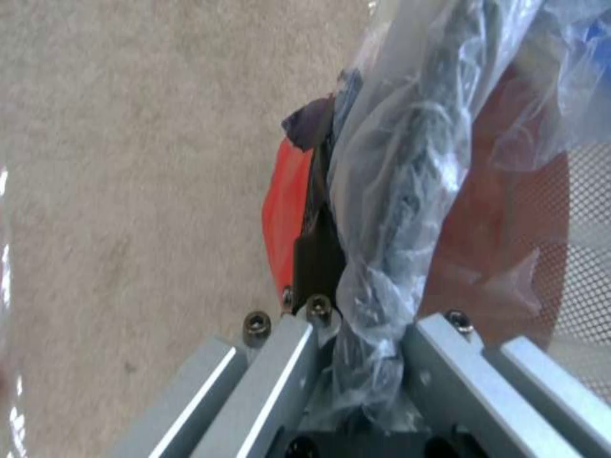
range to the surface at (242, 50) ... 443 millimeters
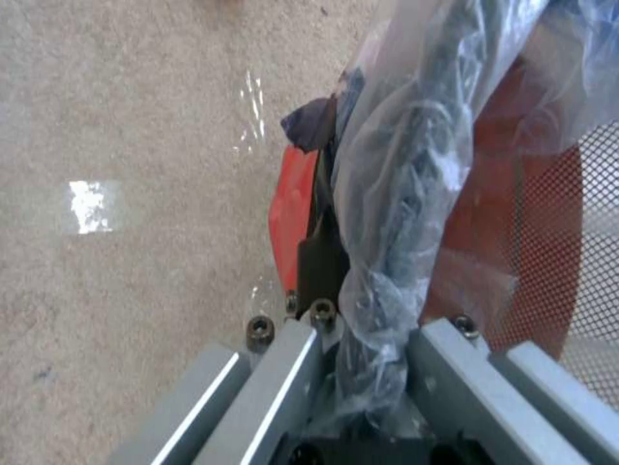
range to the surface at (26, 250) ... 323 millimeters
